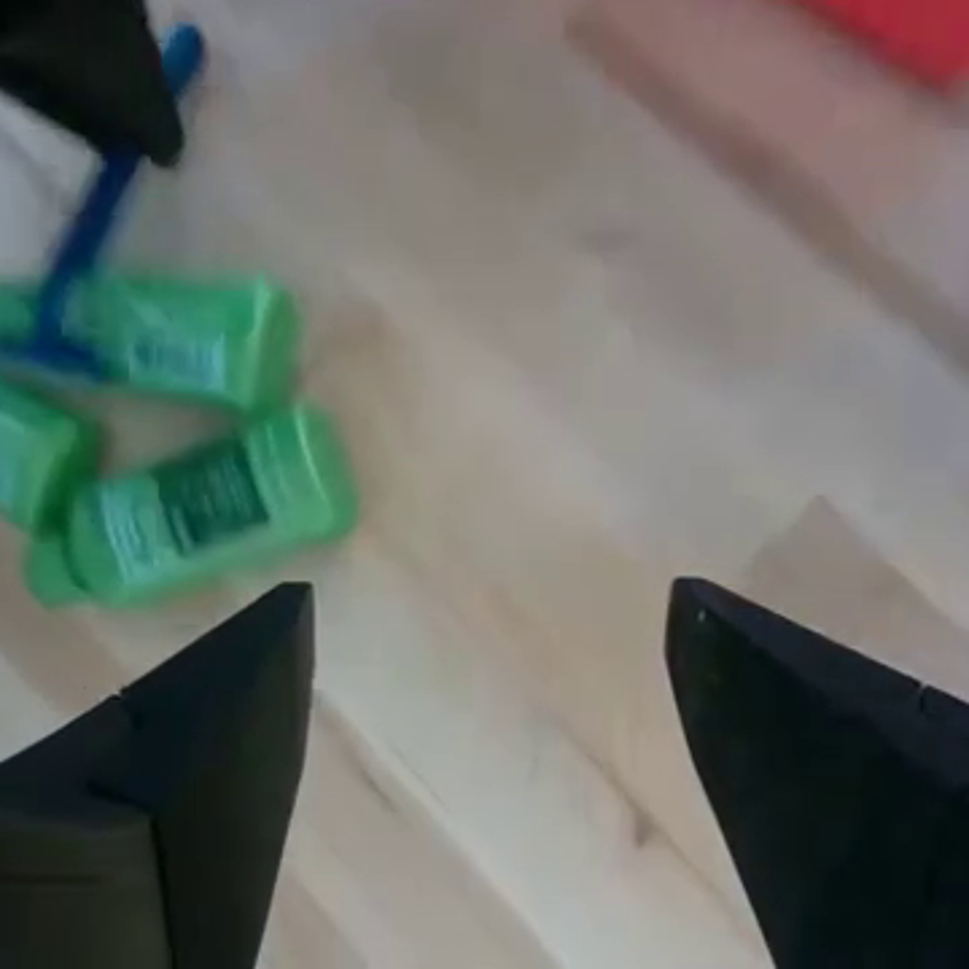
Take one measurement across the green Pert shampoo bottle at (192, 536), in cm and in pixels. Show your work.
Physical size ≈ 3.4 cm
Edge pixels: (165, 461), (208, 580)
Size in pixels = √((208 - 165)² + (580 - 461)²) = 127 px
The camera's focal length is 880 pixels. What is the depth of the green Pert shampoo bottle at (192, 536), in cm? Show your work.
Distance from the camera = focal length · physical size / size in pixels = 880 · 3.4 / 127 = 23.6 cm
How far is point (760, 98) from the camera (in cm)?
22.5
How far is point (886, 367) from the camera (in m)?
0.216
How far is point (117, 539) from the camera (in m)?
0.241
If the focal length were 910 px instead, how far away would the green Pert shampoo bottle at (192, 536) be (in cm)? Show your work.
Distance from the camera = focal length · physical size / size in pixels = 910 · 3.4 / 127 = 24.4 cm
